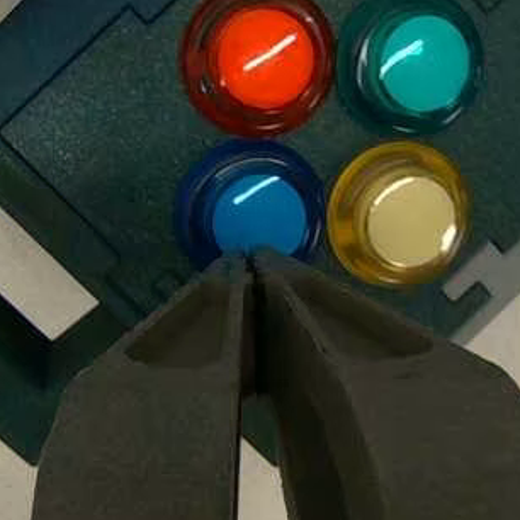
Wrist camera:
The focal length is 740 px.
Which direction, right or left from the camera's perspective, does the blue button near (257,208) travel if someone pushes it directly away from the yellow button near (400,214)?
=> left
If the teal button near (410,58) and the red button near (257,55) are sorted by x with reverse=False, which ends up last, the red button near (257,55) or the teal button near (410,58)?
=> the teal button
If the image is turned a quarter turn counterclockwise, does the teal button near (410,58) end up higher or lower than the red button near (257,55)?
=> higher
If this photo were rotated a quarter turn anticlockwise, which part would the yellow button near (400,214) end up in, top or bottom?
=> top
